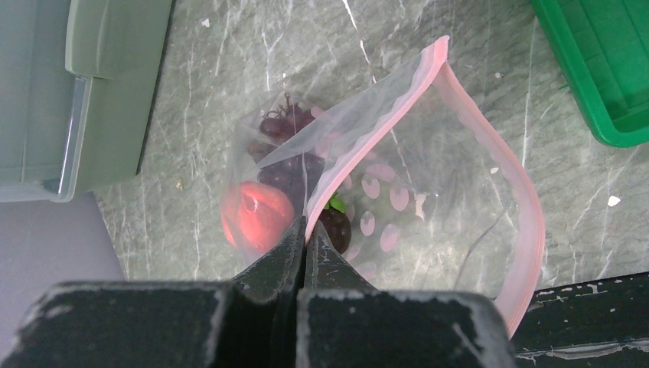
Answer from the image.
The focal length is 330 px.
Looking at the point at (86, 34) and the point at (171, 45), the one further back is the point at (171, 45).
The point at (519, 134) lies at roughly 33 centimetres from the camera.
Checking the point at (298, 72) against the point at (20, 264), the farther from the camera turns out to be the point at (20, 264).
From the camera's viewpoint, the farther of the point at (427, 296) and the point at (61, 71) is the point at (61, 71).
A straight line from the point at (171, 45) to the point at (298, 72) would be 20 centimetres long.
Taking depth into account, the point at (519, 134) and the point at (20, 264) are 66 centimetres apart.
distance from the point at (61, 71) to the point at (427, 296) is roughly 46 centimetres
